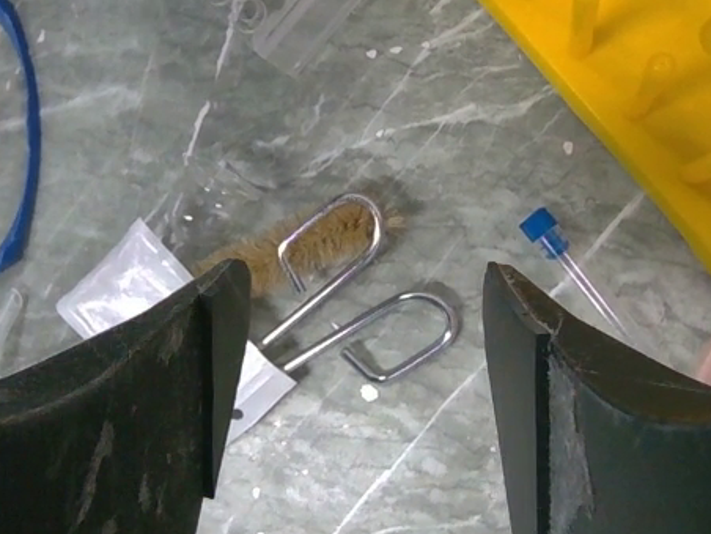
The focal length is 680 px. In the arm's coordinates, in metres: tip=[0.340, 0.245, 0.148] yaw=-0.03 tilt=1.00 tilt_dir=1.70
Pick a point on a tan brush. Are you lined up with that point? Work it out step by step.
Tan brush: at (335, 241)
Going straight down, the gripper lands at: (457, 276)
Offset right in the image ≈ -0.048 m
Offset up in the image ≈ 0.015 m
Image right, in the arm's axes = (cos(yaw), sin(yaw)) = (cos(-0.03), sin(-0.03)) = (1.000, -0.030)
Image up, in the arm's axes = (-sin(yaw), cos(yaw)) = (0.030, 1.000)
Move = offset right * image right + offset up * image up = -0.048 * (1.000, -0.030) + 0.015 * (0.030, 1.000) = (-0.048, 0.016) m
New position = tip + move = (0.340, 0.245) + (-0.048, 0.016) = (0.292, 0.261) m
Distance to move = sqrt((-0.048)^2 + 0.016^2) = 0.051 m
Lined up (within 0.02 m)? 0.051 >= 0.02, so no
